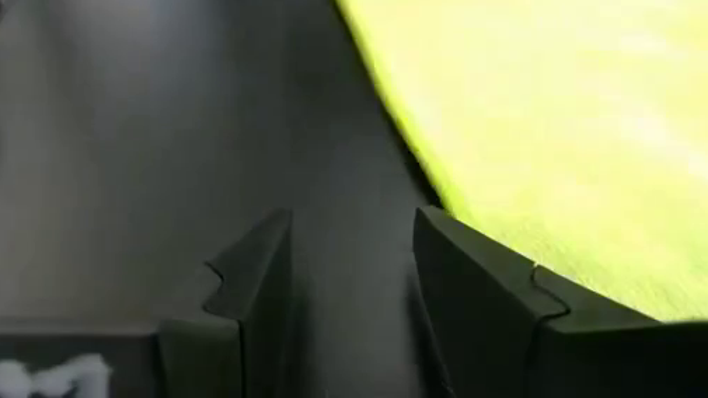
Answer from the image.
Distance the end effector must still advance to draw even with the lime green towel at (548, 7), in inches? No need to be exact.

3 inches

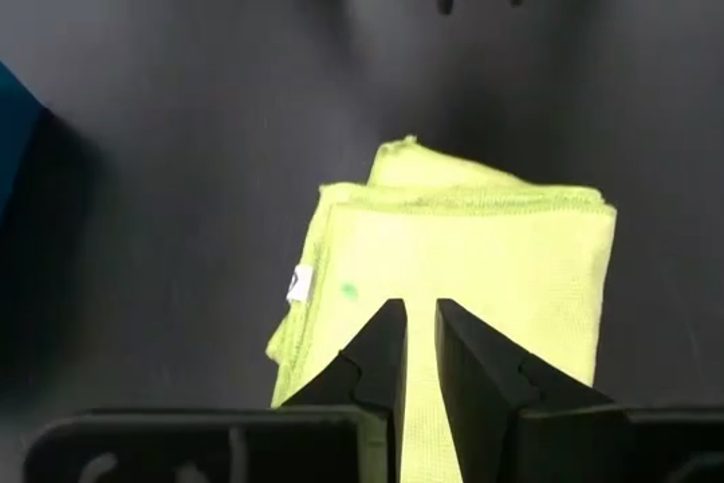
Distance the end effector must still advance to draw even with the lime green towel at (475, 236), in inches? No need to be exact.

5 inches

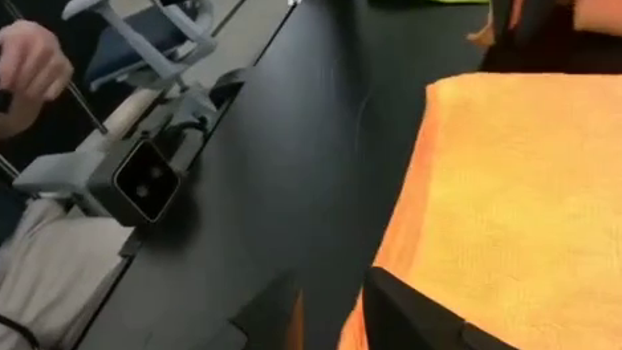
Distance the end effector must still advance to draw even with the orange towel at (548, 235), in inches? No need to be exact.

3 inches

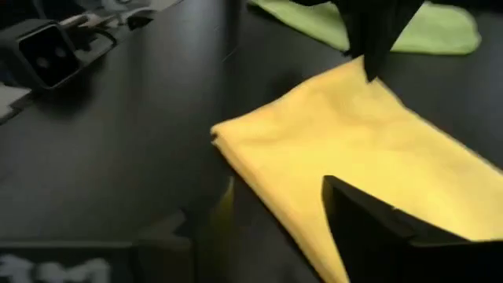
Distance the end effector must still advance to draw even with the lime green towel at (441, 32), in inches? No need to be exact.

10 inches

